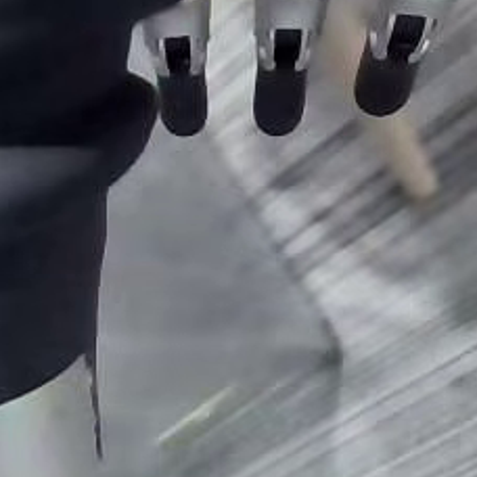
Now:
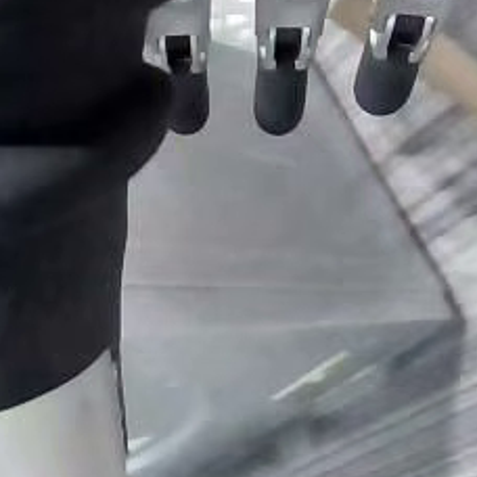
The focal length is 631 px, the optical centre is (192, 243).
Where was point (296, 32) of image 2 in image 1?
on the gripper
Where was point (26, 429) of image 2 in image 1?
on the gripper
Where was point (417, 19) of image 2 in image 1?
on the gripper
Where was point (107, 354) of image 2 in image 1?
on the gripper
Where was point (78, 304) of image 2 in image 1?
on the gripper
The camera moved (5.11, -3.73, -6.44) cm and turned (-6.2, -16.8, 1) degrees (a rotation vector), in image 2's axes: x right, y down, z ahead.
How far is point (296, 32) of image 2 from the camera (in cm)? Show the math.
Same point in image 1: it moves with the camera, so can't triangulate
Depth ≈ 16.9 cm
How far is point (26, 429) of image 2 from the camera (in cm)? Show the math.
Same point in image 1: it moves with the camera, so can't triangulate
Depth ≈ 7.2 cm
